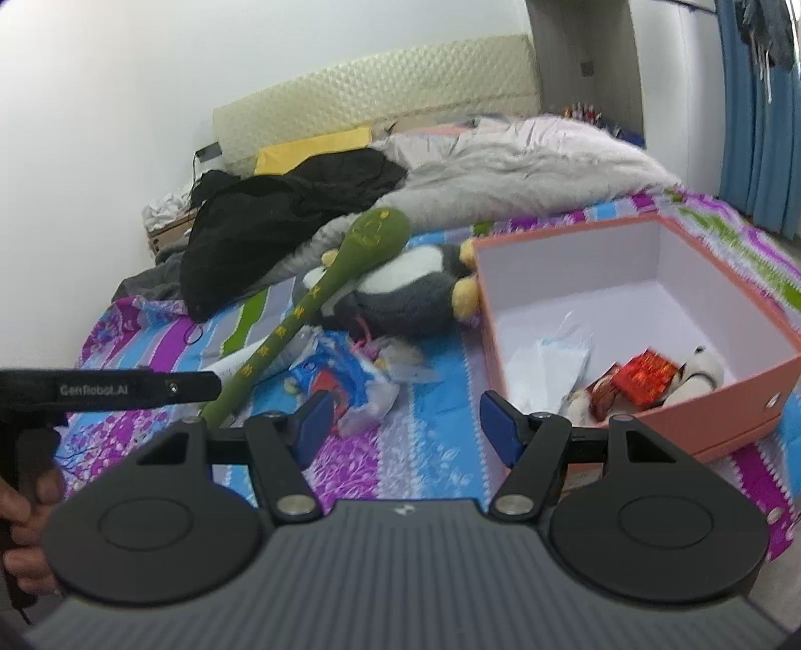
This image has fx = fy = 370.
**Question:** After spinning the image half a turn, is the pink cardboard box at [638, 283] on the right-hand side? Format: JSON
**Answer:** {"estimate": "no"}

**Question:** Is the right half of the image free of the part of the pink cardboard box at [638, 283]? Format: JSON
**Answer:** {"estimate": "no"}

